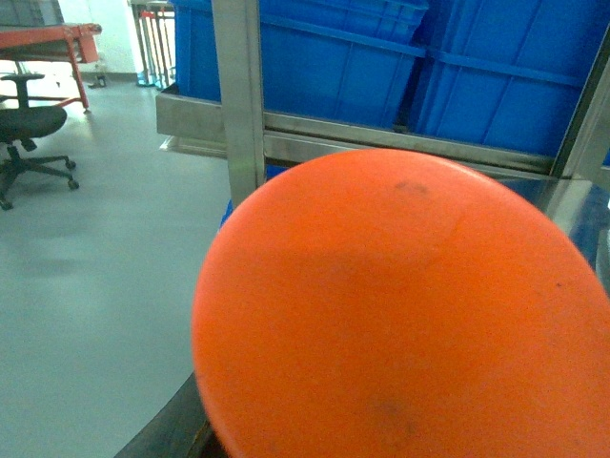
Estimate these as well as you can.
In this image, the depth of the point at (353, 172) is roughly 0.081m.
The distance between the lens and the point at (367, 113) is 0.791m.
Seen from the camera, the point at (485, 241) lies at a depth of 0.071m.
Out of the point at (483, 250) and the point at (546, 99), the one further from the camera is the point at (546, 99).
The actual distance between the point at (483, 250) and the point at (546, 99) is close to 0.824m.
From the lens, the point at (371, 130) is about 0.725m away.
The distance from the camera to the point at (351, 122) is 0.798m.
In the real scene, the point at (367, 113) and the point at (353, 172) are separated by 0.758m, point to point.
